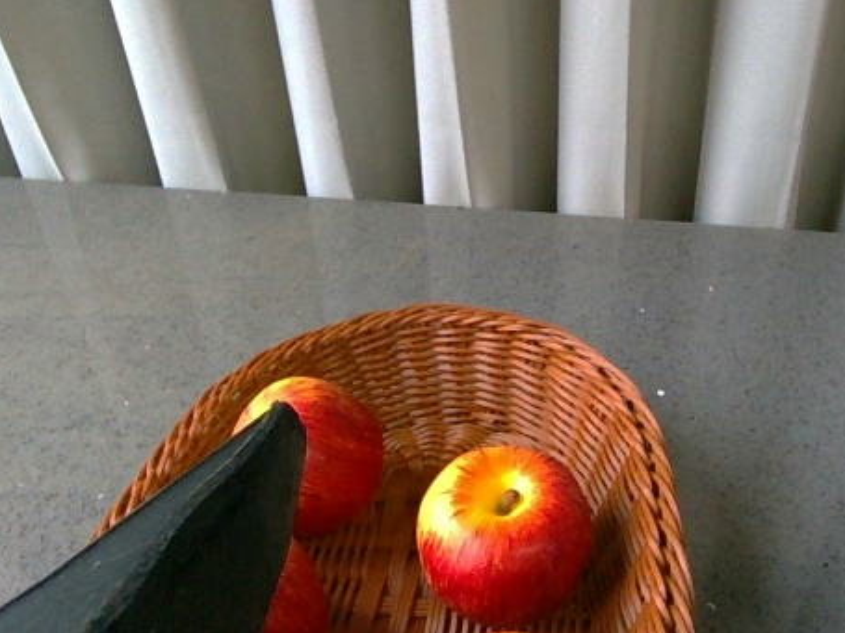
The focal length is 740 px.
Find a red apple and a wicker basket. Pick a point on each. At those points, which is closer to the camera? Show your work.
Red apple: at (504, 522), depth ≈ 29.0 cm
Wicker basket: at (459, 379), depth ≈ 43.5 cm
Depths: 29.0 < 43.5
Closer: red apple
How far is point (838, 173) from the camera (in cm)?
67.6
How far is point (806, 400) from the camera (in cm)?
47.4
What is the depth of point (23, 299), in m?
0.588
